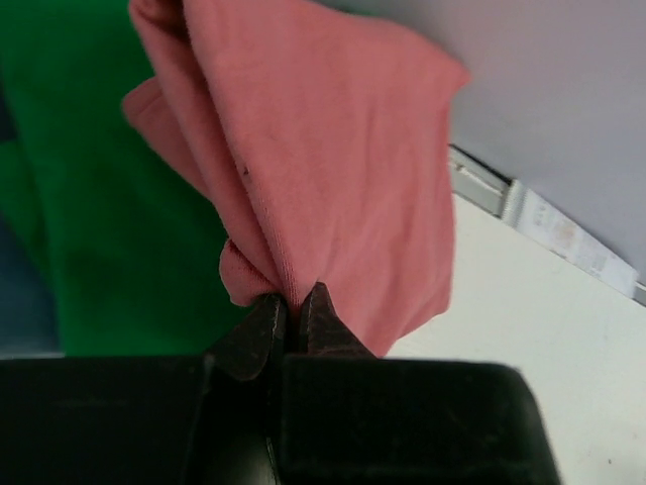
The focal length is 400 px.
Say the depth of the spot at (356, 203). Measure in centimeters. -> Roughly 20.1 cm from the viewpoint.
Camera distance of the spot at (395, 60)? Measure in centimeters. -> Somewhere near 23.7 cm.
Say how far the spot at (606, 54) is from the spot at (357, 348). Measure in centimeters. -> 25.5 cm
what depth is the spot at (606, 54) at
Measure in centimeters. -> That's 22.9 cm.
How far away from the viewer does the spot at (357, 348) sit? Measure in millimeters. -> Looks like 84 mm.
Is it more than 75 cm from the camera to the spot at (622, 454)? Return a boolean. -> False
